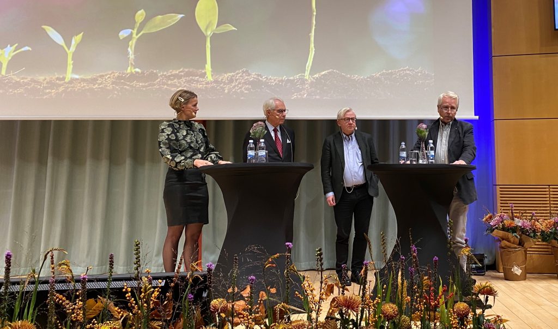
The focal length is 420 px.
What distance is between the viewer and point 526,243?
133 inches

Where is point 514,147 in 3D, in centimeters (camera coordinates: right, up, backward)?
(207, 15, -366)

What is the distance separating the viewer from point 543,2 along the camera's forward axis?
3713mm

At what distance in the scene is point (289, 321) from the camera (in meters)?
1.12

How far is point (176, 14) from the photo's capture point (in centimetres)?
374

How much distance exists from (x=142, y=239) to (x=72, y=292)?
3.00m

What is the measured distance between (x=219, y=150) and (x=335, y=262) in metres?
1.57

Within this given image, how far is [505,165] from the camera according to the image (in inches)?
144

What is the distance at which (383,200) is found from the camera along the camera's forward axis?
400cm

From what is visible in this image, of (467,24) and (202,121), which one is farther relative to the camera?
(202,121)

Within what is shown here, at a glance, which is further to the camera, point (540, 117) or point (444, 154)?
point (540, 117)

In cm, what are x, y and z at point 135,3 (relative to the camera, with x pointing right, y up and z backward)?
(-130, 146, -377)

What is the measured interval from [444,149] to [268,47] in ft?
5.63

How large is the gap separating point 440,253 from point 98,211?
3254 mm

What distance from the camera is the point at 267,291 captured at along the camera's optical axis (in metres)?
1.07

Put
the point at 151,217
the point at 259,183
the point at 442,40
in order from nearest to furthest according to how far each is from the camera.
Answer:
the point at 259,183, the point at 442,40, the point at 151,217

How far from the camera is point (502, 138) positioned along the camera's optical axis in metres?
3.68

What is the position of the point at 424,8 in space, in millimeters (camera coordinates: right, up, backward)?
(1246, 1337, -3561)

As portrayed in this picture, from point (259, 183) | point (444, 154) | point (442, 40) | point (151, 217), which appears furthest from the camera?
point (151, 217)

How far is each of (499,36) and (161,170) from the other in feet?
11.3

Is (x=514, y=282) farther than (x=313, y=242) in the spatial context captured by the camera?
No

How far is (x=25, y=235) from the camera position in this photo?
4.20 metres

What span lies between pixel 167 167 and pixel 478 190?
3026mm
